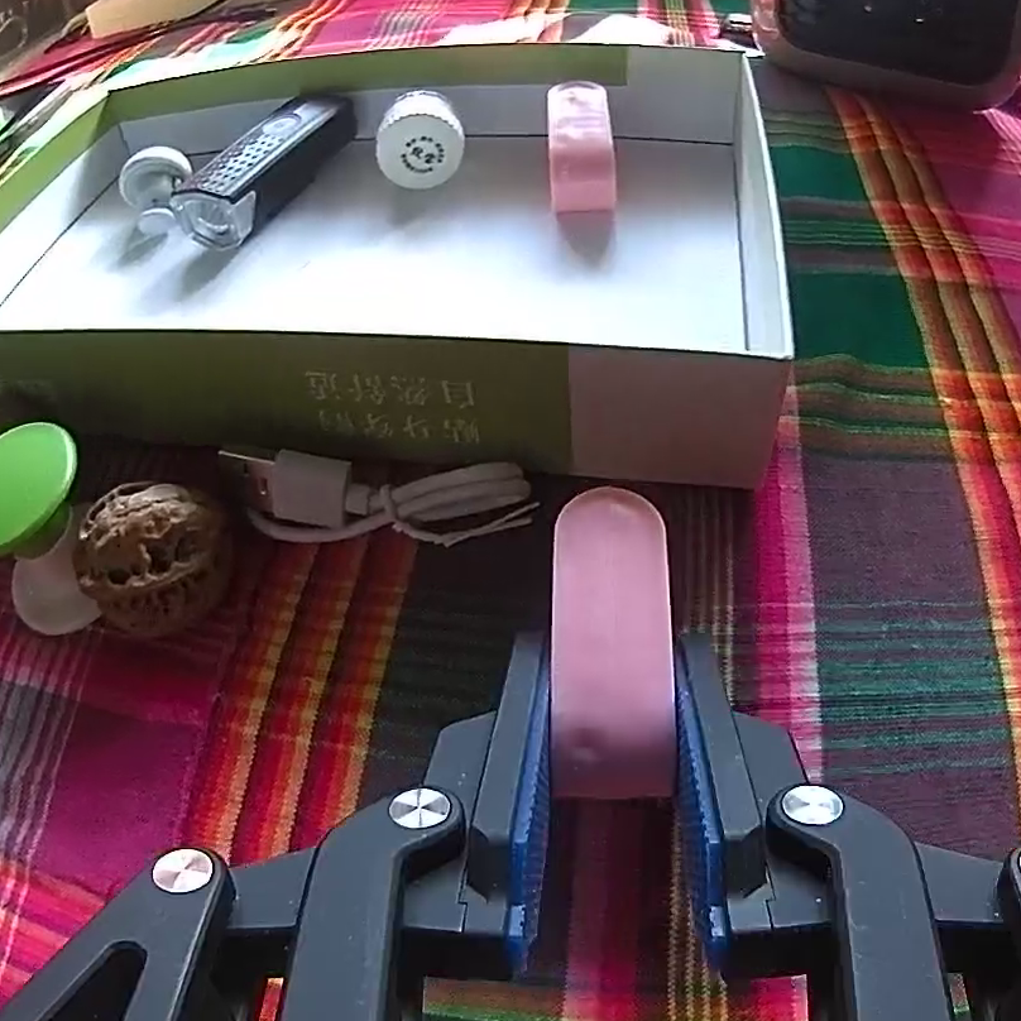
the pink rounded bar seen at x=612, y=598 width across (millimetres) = 17
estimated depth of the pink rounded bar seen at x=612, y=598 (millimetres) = 111
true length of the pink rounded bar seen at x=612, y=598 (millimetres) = 47
